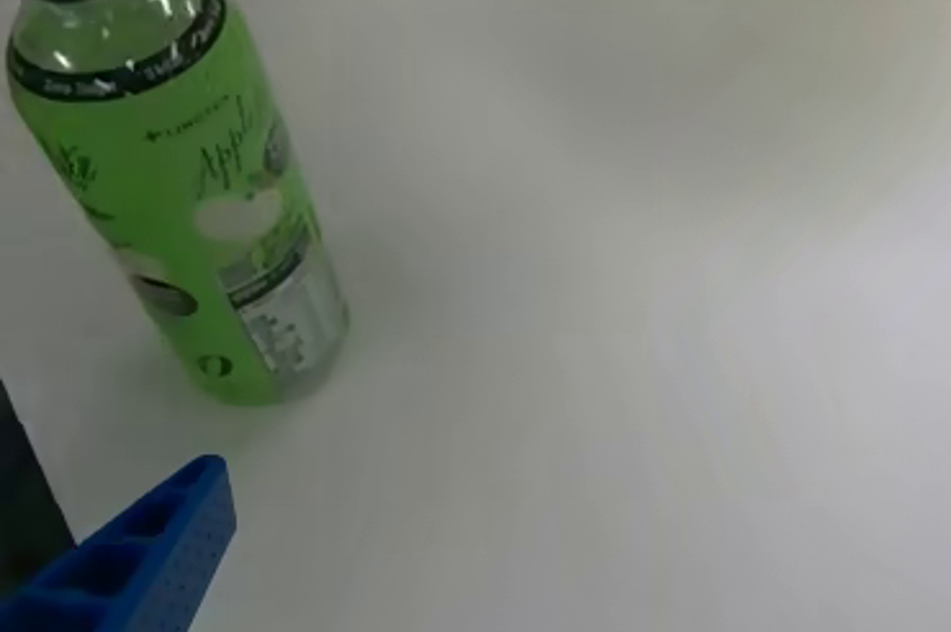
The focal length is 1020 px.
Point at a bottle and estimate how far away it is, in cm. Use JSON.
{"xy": [155, 104], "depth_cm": 25.4}
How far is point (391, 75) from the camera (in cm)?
48.1
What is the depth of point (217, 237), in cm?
29.4
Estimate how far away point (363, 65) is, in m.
0.48
